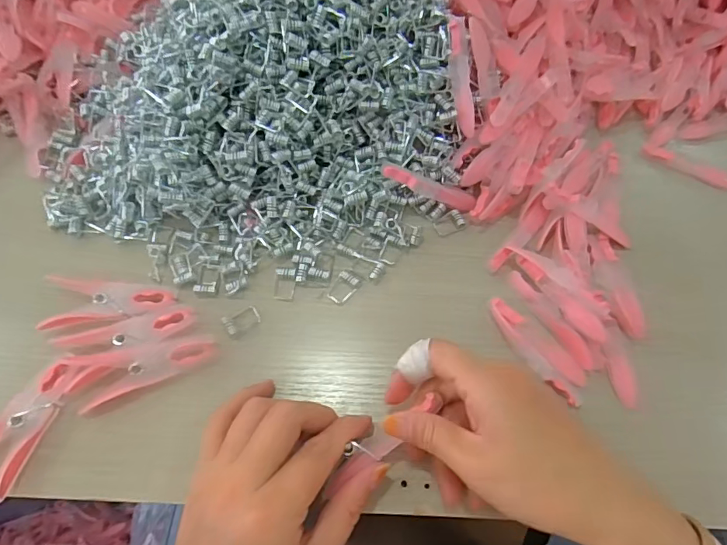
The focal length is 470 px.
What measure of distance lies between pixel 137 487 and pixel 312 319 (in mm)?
135

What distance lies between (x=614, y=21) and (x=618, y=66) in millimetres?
67

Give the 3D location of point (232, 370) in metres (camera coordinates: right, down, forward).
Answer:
(-0.080, 0.061, 0.301)

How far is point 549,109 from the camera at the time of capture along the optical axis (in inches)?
13.73

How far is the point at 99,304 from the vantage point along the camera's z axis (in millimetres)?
313

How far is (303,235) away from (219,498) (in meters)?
0.175

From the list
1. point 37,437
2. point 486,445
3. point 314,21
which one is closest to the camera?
point 486,445

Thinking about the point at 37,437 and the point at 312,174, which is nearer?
the point at 37,437

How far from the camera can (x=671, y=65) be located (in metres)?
0.395

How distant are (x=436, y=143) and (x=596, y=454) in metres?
0.233

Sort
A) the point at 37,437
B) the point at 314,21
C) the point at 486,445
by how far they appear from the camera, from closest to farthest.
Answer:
the point at 486,445, the point at 37,437, the point at 314,21

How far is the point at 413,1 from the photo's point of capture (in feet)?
1.123

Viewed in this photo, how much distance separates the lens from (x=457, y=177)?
0.337 meters

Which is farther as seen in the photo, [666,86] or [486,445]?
[666,86]

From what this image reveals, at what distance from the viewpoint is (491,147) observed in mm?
340

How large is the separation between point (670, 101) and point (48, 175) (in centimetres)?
49.7

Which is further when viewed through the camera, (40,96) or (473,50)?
(40,96)

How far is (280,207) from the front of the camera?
0.336 metres

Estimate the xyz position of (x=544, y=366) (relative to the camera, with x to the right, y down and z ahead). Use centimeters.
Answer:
(11.5, 5.9, 28.9)

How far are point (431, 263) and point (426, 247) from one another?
0.046 ft

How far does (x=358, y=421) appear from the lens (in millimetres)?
264

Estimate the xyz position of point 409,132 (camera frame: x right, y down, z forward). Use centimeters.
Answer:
(3.4, -10.1, 33.9)

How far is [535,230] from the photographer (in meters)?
0.334
